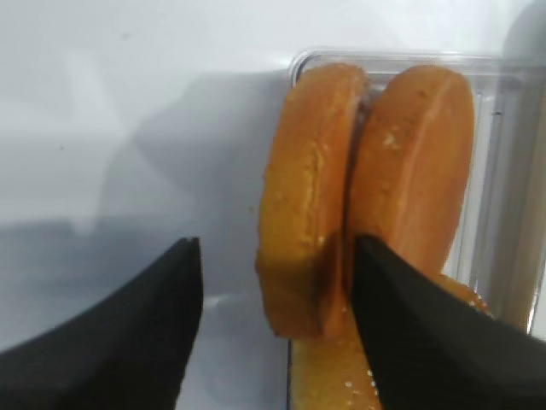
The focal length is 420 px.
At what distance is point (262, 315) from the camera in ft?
0.70

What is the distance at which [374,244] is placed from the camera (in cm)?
11.0

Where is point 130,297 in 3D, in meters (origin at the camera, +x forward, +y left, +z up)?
(0.084, 0.029, -0.022)

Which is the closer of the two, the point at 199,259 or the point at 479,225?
the point at 199,259

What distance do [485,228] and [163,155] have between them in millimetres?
171

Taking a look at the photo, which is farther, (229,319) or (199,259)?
(229,319)

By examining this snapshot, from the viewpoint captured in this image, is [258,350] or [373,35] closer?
[373,35]

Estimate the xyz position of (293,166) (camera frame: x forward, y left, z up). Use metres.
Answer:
(0.111, -0.005, 0.005)

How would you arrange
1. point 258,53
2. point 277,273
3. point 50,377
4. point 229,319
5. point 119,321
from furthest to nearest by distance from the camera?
point 229,319
point 258,53
point 277,273
point 119,321
point 50,377

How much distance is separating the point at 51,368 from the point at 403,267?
0.235 ft

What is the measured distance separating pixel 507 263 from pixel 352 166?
0.500ft

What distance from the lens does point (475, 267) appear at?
23.0 cm

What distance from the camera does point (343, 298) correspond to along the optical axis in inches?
5.35

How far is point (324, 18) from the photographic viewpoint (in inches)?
7.31

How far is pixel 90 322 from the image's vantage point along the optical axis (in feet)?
0.24

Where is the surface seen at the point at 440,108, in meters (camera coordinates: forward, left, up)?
(0.134, -0.053, 0.024)

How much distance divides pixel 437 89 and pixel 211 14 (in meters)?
0.10

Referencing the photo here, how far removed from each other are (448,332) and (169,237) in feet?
0.49

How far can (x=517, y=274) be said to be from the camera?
0.23 metres

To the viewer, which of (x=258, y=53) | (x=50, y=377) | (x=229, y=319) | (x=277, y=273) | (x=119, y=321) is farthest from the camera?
(x=229, y=319)

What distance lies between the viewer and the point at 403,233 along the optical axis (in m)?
0.13

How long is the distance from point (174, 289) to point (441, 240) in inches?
4.65

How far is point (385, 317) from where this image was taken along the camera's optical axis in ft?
0.31
